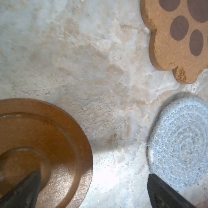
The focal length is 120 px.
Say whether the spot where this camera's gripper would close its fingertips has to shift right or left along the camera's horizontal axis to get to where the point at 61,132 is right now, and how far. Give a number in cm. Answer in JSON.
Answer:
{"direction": "left", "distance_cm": 2.7}

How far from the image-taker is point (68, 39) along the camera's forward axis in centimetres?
9.7

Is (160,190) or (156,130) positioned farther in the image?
(156,130)

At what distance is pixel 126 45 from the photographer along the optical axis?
0.381ft

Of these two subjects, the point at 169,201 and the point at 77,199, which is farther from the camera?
the point at 77,199

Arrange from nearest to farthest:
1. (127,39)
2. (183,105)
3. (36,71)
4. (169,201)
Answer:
(169,201)
(36,71)
(127,39)
(183,105)

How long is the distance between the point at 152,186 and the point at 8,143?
109mm

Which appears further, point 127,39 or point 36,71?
point 127,39

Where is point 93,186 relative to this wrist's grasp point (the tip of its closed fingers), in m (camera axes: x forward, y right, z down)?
(0.021, -0.003, 0.021)

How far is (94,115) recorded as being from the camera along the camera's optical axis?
10.8cm

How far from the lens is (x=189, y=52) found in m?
0.138

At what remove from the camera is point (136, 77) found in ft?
0.401

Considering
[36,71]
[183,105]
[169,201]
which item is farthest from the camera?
[183,105]

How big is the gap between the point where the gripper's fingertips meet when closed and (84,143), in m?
0.026

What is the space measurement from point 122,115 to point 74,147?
0.177 ft

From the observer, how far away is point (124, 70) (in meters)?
0.117

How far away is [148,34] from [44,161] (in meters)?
0.147

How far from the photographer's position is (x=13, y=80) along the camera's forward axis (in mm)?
84

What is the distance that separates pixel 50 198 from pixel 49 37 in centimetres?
12.4

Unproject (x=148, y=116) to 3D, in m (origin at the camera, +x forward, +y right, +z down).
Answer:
(0.129, 0.047, 0.013)

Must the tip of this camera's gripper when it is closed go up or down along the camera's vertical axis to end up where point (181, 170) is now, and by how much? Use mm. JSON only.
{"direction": "down", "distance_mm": 22}

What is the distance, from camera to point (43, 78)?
0.092 meters

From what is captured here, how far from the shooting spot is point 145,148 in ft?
0.431

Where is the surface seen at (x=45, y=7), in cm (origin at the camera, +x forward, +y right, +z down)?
(9.0, -4.5, -6.9)

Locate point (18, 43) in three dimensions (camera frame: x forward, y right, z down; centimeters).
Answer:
(8.4, -6.4, -4.2)

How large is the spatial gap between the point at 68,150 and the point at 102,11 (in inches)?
4.55

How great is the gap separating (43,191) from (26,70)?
0.302 ft
